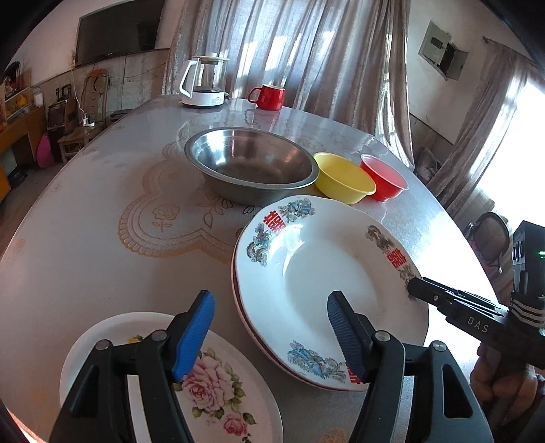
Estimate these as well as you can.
Relative to the camera, the round table at column 102, row 222 sits at a depth of 18.0 centimetres.
Between the red mug at column 267, row 97 and the steel bowl at column 252, row 164, the object deeper in the scene is the red mug.
Along the camera's viewing axis, the red-rimmed plate at column 248, row 318 is 11.9 centimetres out.
